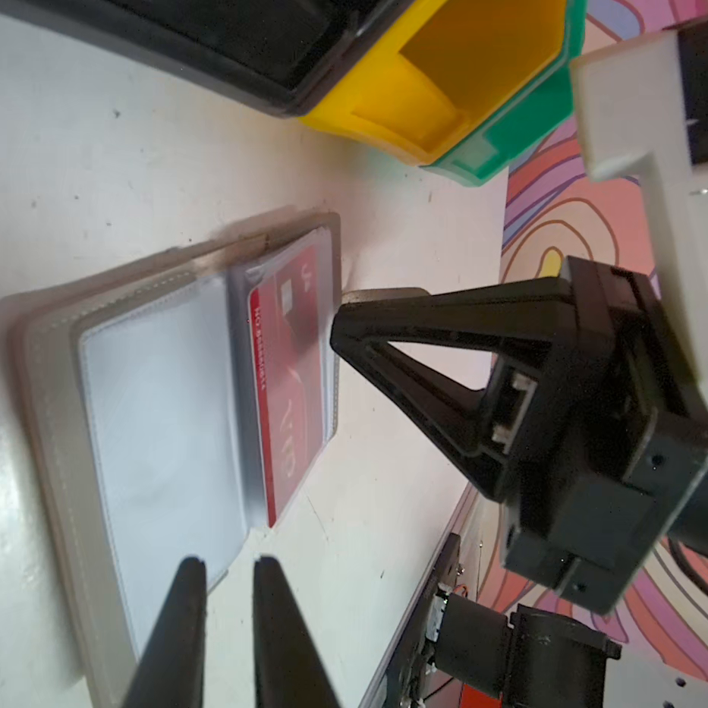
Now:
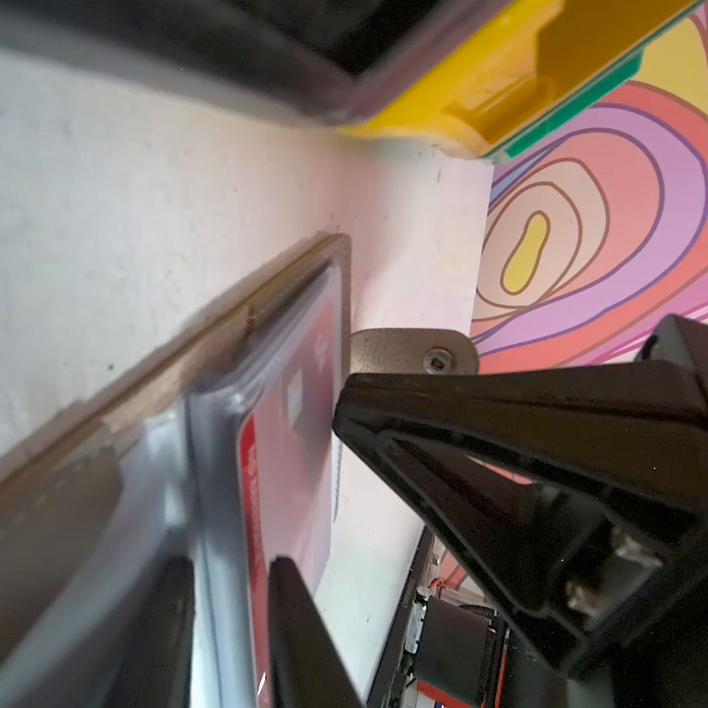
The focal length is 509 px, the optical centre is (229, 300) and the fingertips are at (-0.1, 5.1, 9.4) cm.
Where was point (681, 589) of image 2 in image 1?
[550, 399]
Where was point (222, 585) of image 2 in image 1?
[247, 389]
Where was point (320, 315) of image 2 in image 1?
[304, 250]
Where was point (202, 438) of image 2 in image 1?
[232, 289]
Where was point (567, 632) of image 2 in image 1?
[494, 460]
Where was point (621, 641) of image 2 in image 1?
[526, 457]
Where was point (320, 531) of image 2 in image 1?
[312, 415]
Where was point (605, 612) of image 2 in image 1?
[513, 436]
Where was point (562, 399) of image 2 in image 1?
[480, 300]
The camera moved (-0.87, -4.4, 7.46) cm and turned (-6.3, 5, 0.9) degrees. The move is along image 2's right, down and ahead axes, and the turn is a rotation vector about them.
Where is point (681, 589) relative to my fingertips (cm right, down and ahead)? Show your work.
Match in image 1: (550, 399)
Lens distortion: small
With the camera's turn undone = (550, 399) rotated by (6.3, -5, -0.9) degrees = (488, 334)
Disparity in y = 334 - 589 = -255 px
Pixels from centre = 334 - 300 = 34 px
Depth = (focal length * move down - pixels from centre * move ahead) / disparity = (509 * (-4.4) - 34 * 7.46) / (-255) = (-2239.6 - 253.64) / (-255) = -2493.24 / (-255) = 9.8 cm
Right of the camera ≈ 8.7 cm
Down from the camera ≈ 5.2 cm
From the fingertips = (right, down, depth) - fingertips = (8.7, 5.2, 9.8) - (-0.1, 5.1, 9.4) = (8.8, 0.1, 0.4) cm
Between the fingers? no
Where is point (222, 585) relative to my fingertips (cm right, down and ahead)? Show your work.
Match in image 1: (247, 389)
Lens distortion: small
With the camera's turn undone = (247, 389) rotated by (6.3, -5, -0.9) degrees = (204, 332)
Disparity in y = 332 - 585 = -253 px
Pixels from centre = 332 - 300 = 32 px
Depth = (focal length * move down - pixels from centre * move ahead) / disparity = (509 * (-4.4) - 32 * 7.46) / (-253) = (-2239.6 - 238.72) / (-253) = -2478.32 / (-253) = 9.8 cm
Right of the camera ≈ -0.1 cm
Down from the camera ≈ 5.1 cm
From the fingertips = (right, down, depth) - fingertips = (-0.1, 5.1, 9.8) - (-0.1, 5.1, 9.4) = (0.0, 0.0, 0.4) cm
Between the fingers? yes
